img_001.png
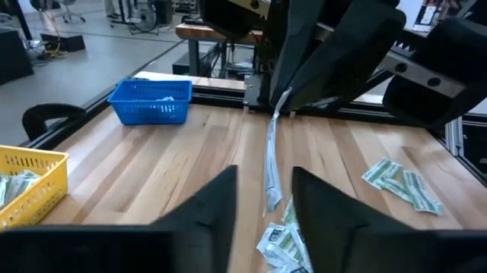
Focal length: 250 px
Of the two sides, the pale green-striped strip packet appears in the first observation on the right.
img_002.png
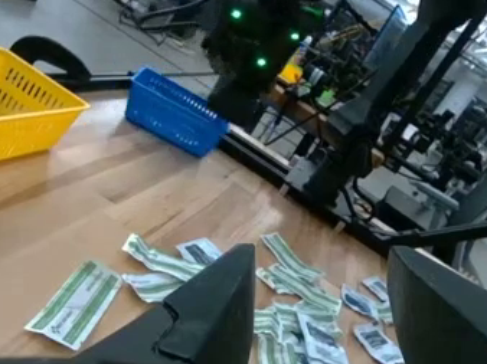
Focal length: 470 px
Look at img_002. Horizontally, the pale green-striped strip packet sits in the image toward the left.
